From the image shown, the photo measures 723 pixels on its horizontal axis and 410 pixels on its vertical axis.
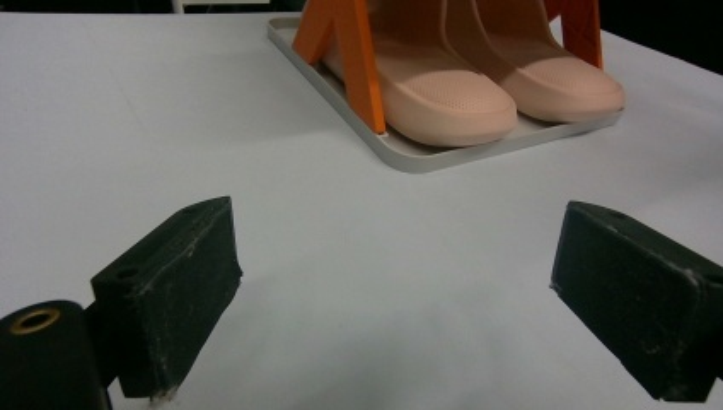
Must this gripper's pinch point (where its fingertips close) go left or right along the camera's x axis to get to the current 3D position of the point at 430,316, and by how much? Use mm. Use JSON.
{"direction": "right", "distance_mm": 19}

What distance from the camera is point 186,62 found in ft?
0.976

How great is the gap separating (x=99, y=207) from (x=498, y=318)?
189 mm

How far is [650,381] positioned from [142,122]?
264 mm

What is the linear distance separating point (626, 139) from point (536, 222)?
0.158 meters

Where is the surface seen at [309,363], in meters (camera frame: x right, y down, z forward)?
(-0.019, 0.057, 0.133)

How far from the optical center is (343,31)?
0.230 meters

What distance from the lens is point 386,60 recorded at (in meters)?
0.257

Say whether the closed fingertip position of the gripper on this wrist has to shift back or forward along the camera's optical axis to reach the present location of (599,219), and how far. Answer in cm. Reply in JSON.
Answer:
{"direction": "back", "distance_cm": 3.1}

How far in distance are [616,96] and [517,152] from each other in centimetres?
9.3

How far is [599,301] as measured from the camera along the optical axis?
82mm

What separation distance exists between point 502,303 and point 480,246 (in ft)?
0.107

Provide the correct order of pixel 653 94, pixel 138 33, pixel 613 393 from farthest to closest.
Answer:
pixel 653 94
pixel 138 33
pixel 613 393

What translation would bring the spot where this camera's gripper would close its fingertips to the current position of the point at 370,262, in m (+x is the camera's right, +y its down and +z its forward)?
(-0.005, 0.019, 0.057)

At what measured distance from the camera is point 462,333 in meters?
0.148

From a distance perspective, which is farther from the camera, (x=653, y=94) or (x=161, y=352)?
(x=653, y=94)

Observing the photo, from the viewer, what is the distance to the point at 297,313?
146 mm

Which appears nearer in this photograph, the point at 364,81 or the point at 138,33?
the point at 364,81

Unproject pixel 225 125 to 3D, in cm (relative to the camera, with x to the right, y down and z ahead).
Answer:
(-8.7, -5.1, 23.8)

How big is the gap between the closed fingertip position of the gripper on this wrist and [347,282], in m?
0.056

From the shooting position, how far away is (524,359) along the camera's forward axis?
14.3cm

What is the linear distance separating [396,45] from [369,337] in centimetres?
22.6

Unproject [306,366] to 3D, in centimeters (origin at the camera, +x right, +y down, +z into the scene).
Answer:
(-2.0, 5.7, 13.1)

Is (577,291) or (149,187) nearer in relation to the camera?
(577,291)

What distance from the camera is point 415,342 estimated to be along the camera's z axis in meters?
0.143

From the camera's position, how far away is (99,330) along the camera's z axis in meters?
0.062

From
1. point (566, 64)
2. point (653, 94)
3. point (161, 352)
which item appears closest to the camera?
point (161, 352)
